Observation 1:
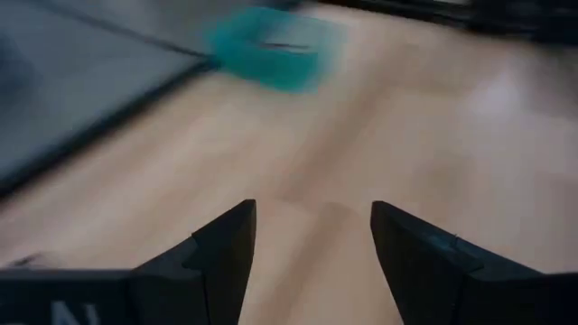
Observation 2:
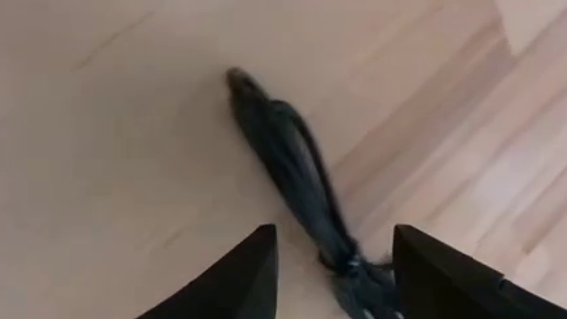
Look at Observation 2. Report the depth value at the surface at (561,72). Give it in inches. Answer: 7.3 inches.
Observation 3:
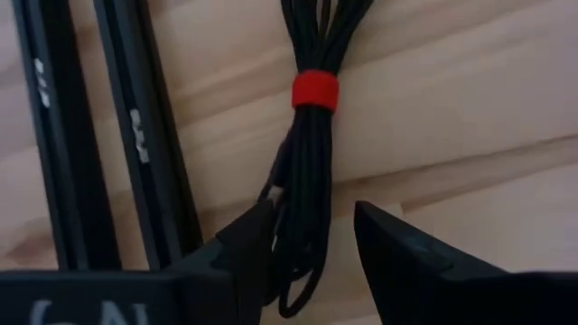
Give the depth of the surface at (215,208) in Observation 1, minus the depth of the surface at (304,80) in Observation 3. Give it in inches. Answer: 6.9 inches.
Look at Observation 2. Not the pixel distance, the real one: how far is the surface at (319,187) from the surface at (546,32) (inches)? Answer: 4.8 inches.
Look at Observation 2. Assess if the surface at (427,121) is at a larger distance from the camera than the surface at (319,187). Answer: Yes.
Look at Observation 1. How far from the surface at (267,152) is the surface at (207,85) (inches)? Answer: 7.3 inches.
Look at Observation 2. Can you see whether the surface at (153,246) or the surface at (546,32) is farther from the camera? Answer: The surface at (546,32).
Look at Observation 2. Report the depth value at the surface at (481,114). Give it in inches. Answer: 6.7 inches.
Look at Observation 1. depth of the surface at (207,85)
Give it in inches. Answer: 18.1 inches.
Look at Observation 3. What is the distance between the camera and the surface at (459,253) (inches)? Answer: 2.6 inches.
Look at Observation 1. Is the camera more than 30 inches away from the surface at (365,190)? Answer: No.
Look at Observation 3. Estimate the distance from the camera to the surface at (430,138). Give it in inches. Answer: 5.1 inches.
